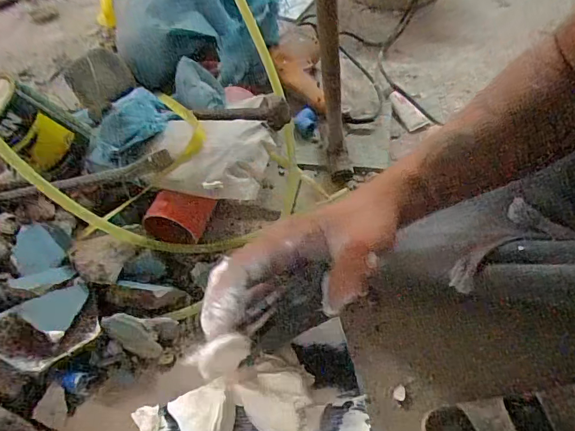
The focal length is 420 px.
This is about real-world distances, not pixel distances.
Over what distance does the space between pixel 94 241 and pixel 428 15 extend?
84.7cm

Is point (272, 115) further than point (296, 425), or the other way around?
point (272, 115)

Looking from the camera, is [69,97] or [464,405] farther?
[69,97]

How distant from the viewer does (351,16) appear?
0.957 metres

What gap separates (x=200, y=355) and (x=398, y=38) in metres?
0.853

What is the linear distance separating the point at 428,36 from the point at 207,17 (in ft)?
1.563

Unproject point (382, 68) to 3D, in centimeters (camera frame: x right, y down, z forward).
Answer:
(19.0, -29.4, 83.5)

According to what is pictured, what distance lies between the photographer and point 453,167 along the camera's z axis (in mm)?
315

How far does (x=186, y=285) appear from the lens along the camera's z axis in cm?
56.7

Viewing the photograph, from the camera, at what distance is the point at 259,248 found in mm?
610

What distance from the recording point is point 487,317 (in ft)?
1.529

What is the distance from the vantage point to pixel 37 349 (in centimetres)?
47.0

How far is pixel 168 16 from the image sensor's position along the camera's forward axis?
0.727m

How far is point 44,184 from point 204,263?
218mm

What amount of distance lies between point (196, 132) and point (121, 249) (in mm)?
178

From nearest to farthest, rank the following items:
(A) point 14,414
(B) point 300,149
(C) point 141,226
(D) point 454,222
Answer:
1. (D) point 454,222
2. (A) point 14,414
3. (C) point 141,226
4. (B) point 300,149

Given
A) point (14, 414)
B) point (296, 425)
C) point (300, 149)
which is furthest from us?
point (300, 149)

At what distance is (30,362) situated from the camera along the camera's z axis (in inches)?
18.15

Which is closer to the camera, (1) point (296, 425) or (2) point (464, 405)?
(1) point (296, 425)

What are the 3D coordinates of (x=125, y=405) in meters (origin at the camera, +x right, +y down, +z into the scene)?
(-0.193, 0.226, 0.495)

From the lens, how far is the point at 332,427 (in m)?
0.253

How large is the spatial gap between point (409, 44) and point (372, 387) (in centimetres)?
70.3

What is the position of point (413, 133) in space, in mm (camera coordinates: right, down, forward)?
(219, -143, 726)
